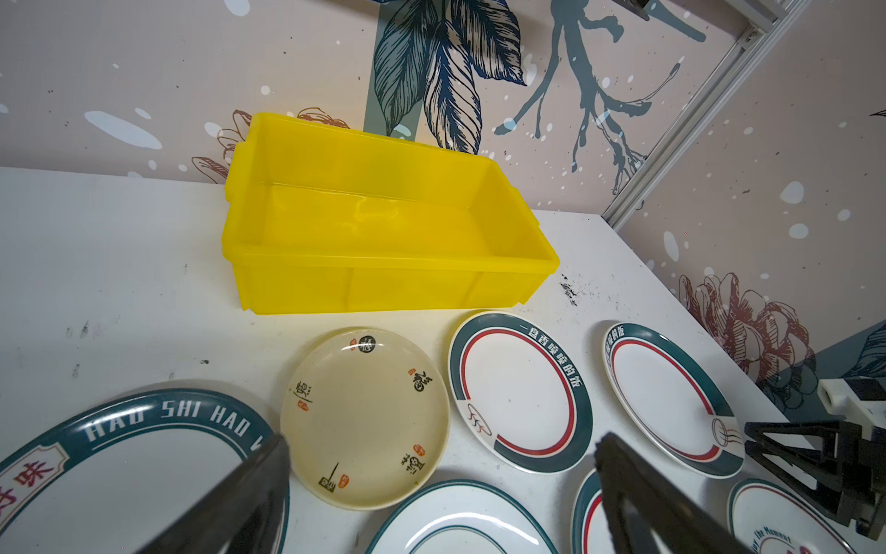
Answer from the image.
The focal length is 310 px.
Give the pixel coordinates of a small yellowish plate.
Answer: (365, 417)
